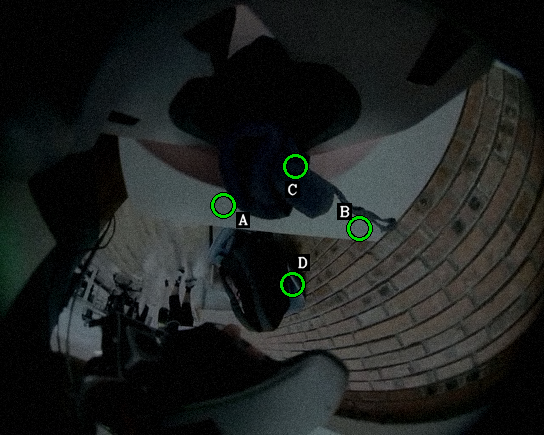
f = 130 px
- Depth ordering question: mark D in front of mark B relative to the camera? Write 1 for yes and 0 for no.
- 0
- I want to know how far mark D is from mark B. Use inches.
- It comes to 19.7 inches.
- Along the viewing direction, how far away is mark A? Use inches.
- About 6.1 inches.
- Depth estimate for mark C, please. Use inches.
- Around 3.2 inches.
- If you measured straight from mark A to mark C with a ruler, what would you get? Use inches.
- Best guess: 4.2 inches.
